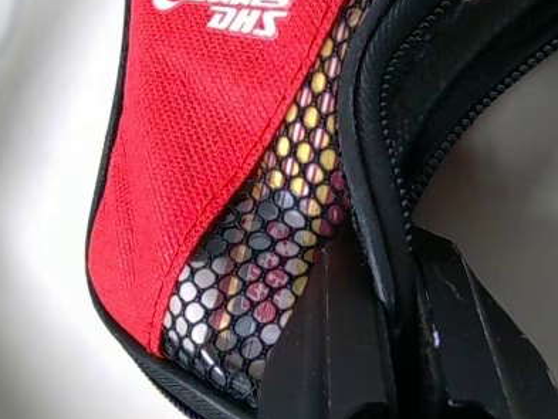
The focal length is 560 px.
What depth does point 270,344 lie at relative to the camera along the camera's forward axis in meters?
0.097

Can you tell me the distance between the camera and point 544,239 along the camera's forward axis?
0.097 m

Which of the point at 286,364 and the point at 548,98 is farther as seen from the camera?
the point at 548,98

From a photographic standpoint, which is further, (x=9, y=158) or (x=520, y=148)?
(x=9, y=158)

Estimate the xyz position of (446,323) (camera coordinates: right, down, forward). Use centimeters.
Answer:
(2.1, 1.4, 6.7)

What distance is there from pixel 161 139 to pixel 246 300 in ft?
0.133

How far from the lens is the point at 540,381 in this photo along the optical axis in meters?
0.062

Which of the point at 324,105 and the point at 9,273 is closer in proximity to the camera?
the point at 324,105

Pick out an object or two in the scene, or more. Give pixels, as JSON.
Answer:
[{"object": "black mesh pocket", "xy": [261, 242]}]

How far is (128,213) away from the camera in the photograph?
12.4 cm

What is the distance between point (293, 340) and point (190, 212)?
0.159 feet

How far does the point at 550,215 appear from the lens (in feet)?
0.319

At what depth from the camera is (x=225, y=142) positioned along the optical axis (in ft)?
0.359

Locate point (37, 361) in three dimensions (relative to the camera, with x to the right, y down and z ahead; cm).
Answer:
(-8.5, 5.4, 20.7)

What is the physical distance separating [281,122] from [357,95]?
0.067 feet

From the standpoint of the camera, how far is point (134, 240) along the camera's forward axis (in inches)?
4.74

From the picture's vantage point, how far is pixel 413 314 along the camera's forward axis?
7.1 cm

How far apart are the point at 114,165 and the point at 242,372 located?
61mm
